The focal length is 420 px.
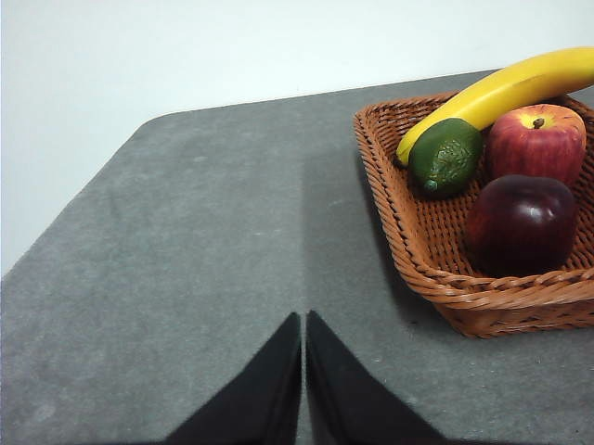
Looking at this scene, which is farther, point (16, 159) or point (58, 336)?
point (16, 159)

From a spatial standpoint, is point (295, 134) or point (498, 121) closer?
point (498, 121)

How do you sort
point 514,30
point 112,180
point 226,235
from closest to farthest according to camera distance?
1. point 226,235
2. point 112,180
3. point 514,30

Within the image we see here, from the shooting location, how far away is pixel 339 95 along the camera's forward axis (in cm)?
69.1

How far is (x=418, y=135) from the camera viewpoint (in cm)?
39.0

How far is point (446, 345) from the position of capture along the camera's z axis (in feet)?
0.825

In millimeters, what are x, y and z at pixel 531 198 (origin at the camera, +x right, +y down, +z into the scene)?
(130, -14, 242)

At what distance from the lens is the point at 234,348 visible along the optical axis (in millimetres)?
271

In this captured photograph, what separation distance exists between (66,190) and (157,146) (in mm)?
296

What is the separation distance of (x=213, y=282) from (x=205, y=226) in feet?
0.279

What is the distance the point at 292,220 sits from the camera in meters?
0.389

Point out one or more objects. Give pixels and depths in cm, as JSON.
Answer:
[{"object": "banana", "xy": [501, 93], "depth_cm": 38.2}, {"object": "streaked apple", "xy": [537, 141], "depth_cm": 29.9}, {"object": "small green fruit", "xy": [445, 156], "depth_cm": 33.5}, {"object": "plum", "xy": [520, 223], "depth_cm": 24.2}]

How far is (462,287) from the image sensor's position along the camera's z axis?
205 mm

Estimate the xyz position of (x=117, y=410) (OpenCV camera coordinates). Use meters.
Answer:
(-0.107, 0.108, 0.244)

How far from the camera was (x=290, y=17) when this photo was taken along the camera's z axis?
641 mm

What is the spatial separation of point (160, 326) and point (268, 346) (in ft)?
0.727

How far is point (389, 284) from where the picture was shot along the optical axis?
30.1 centimetres

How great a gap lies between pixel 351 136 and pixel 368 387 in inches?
18.88
